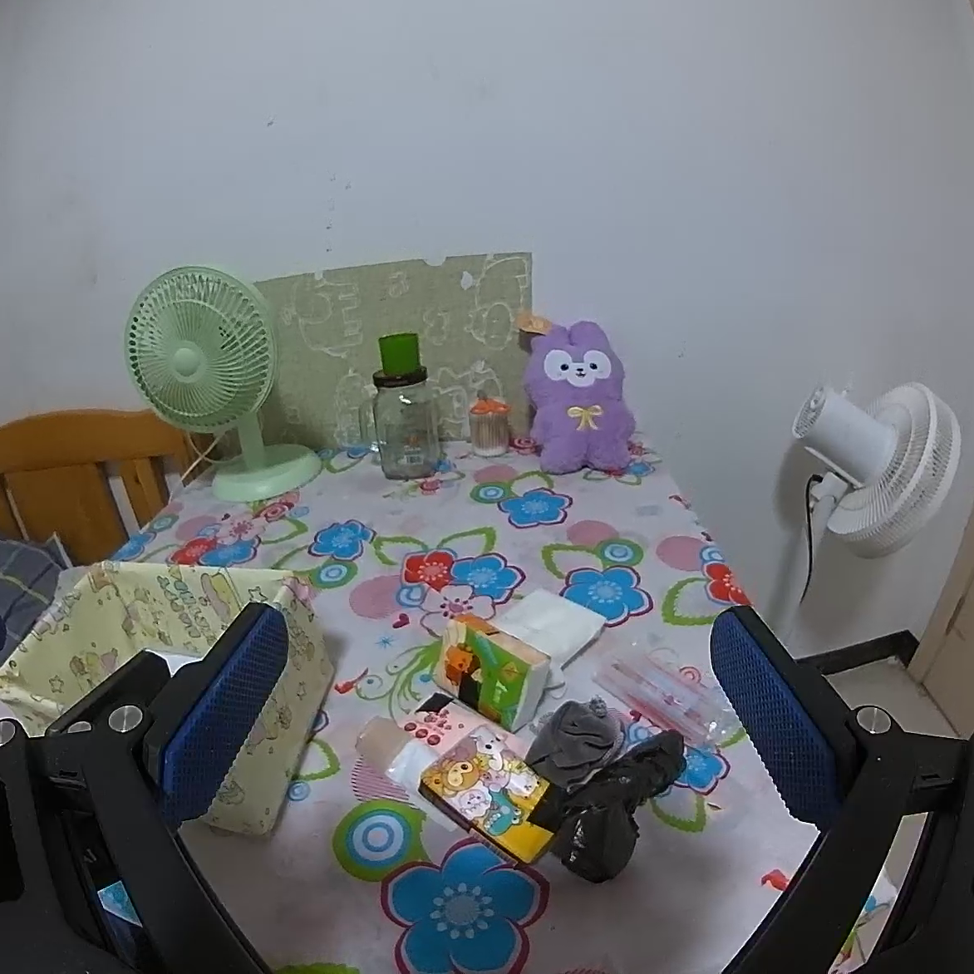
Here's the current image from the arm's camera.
In terms of width, is the purple plush rabbit larger than 27 cm? no
With respect to the purple plush rabbit at pixel x=579, y=400, what is the relative position of the yellow cartoon-print box at pixel x=277, y=739 along the camera's left/right, up/down and forward/back axes? 23.6 cm left; 24.4 cm down; 40.9 cm back
Versus the small orange-lidded jar, is the white floor fan further right or further left in the image? right
For moving the yellow cartoon-print box at pixel x=277, y=739 to the white floor fan, state the direction in the image: up or down. up
With respect to the image's vertical axis, is the small orange-lidded jar displaced down or up from the yellow cartoon-print box at pixel x=277, y=739? up
If a person carried the yellow cartoon-print box at pixel x=277, y=739 to the small orange-lidded jar, would they be moving it farther from the camera or closer to the camera? farther
